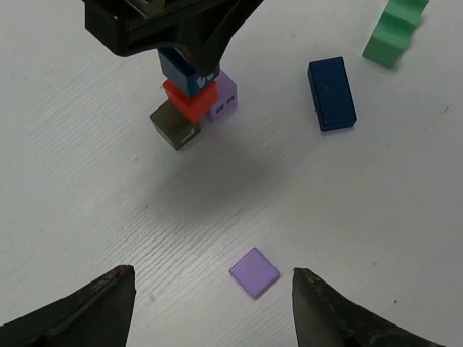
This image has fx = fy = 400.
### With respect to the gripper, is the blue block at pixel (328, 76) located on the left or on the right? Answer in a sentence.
I'd say right.

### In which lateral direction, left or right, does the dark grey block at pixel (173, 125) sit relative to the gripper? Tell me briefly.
Left, I think.

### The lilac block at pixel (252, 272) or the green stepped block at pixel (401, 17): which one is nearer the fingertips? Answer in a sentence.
Closest is the lilac block.

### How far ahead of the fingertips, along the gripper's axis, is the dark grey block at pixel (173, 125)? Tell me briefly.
192 millimetres along the approach axis.

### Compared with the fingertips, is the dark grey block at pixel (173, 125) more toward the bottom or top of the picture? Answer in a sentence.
The dark grey block at pixel (173, 125) is closer to the top edge than the fingertips.

